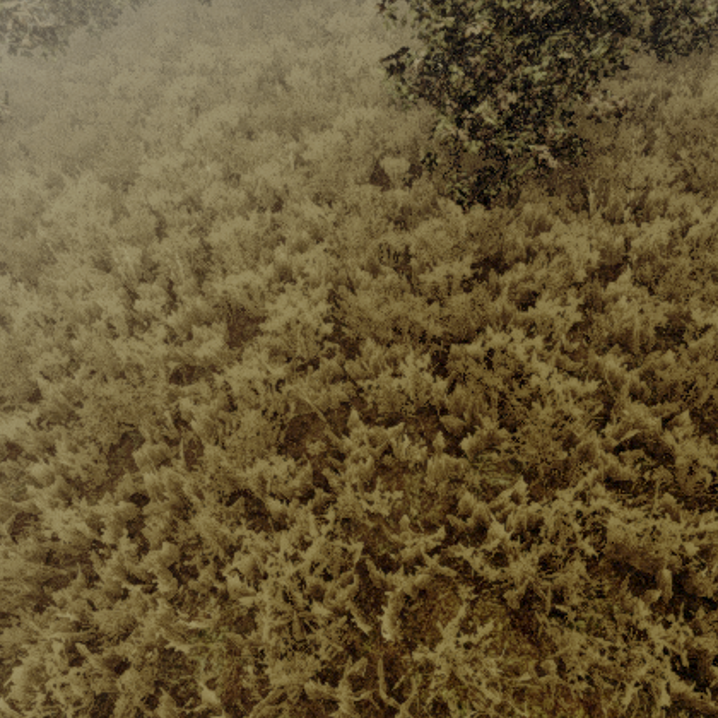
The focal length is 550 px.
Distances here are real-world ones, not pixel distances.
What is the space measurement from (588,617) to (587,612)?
3 cm

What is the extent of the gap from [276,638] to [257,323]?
3437 millimetres

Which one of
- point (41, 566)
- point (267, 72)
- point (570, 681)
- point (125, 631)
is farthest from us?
point (267, 72)

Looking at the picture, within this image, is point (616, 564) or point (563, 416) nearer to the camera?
point (616, 564)

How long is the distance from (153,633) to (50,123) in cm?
833

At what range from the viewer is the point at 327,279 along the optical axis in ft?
19.6

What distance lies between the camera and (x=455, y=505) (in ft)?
14.3

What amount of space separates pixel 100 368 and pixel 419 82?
181 inches

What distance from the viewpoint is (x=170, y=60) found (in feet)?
35.6

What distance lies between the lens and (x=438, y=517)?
4.31m

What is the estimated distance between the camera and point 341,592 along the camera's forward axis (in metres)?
3.69

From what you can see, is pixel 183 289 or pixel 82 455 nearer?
pixel 82 455

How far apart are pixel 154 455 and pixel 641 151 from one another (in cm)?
671

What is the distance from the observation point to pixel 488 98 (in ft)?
16.5

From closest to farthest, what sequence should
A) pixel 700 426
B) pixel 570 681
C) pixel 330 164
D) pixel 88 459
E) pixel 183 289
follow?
pixel 570 681 → pixel 700 426 → pixel 88 459 → pixel 183 289 → pixel 330 164

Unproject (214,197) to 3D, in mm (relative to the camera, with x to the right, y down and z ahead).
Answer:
(-1821, -2013, 6944)

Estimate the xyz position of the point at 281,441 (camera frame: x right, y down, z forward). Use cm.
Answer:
(-70, 75, 483)

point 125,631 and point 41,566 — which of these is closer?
point 125,631

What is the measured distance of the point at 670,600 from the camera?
12.1ft

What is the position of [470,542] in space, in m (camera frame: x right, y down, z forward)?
(0.85, 1.41, 4.14)

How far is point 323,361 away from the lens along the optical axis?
17.5 ft

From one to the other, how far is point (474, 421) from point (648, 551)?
5.27ft

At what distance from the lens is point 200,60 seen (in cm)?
970
